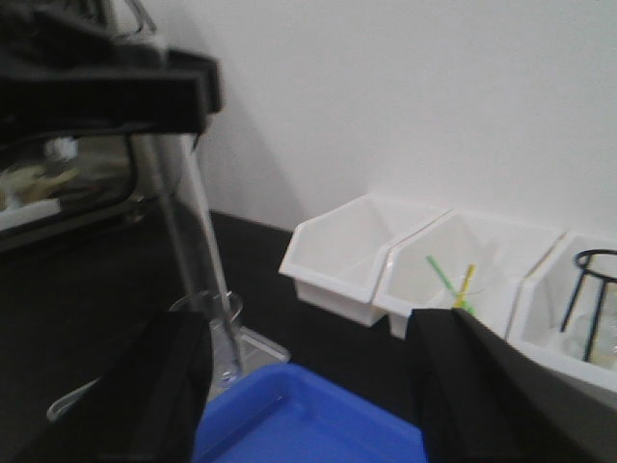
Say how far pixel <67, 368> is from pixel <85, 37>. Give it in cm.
53.9

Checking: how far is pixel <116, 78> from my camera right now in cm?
15.8

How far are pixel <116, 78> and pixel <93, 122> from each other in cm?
1.7

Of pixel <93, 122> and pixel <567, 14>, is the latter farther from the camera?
Yes.

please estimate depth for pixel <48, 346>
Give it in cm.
65.8

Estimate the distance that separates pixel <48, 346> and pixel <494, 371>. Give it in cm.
70.7

